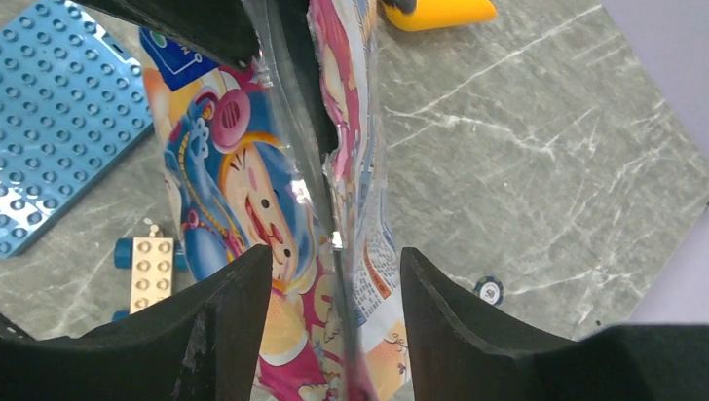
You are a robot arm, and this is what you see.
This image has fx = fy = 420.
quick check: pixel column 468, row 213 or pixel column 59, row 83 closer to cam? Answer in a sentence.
Out of pixel column 468, row 213 and pixel column 59, row 83, closest to the camera is pixel column 59, row 83.
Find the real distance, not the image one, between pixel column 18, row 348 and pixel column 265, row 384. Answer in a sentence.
The distance of pixel column 18, row 348 from pixel column 265, row 384 is about 0.195 m.
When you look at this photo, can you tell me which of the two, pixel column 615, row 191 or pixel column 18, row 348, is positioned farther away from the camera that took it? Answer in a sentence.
Between pixel column 615, row 191 and pixel column 18, row 348, the object deeper in the scene is pixel column 615, row 191.
